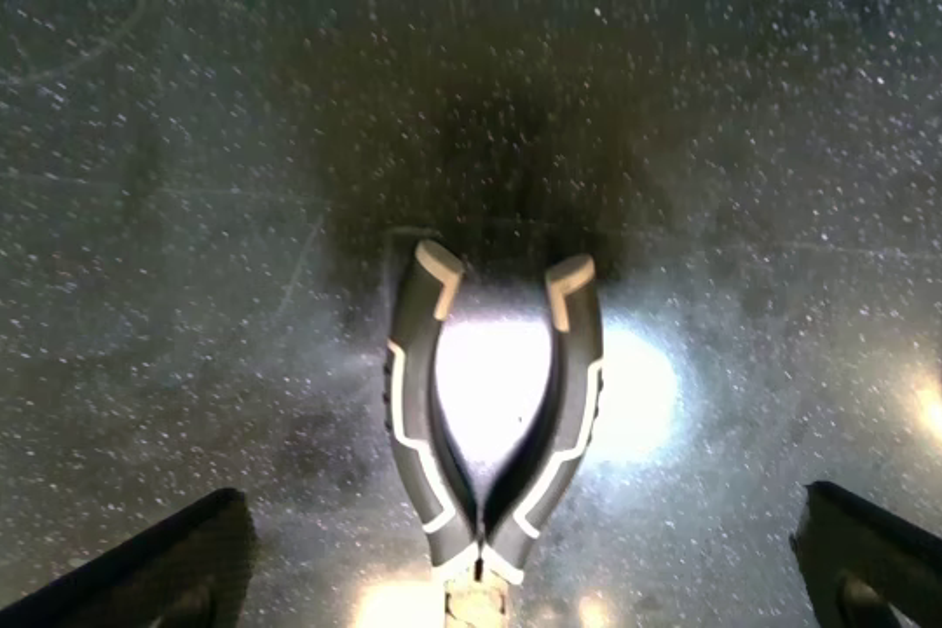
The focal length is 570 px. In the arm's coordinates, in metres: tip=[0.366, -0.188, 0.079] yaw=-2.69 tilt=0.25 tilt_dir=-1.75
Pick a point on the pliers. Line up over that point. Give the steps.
Pliers: at (414, 405)
Where the gripper would land: (493, 379)
Error right in the picture: about -0.021 m
Error up in the picture: about -0.001 m
Picture right, in the arm's axes = (cos(yaw), sin(yaw)) = (cos(-2.69), sin(-2.69)) = (-0.900, -0.436)
Picture up, in the arm's axes = (-sin(yaw), cos(yaw)) = (0.436, -0.900)
Move = error right * picture right + error up * picture up = -0.021 * (-0.900, -0.436) + (-0.001) * (0.436, -0.900) = (0.018, 0.010) m
Goal = tip + move = (0.366, -0.188) + (0.018, 0.010) = (0.384, -0.178) m
Length of the move = sqrt(0.018^2 + 0.010^2) = 0.021 m
Already lined up (within 0.02 m)? 0.021 >= 0.02, so no
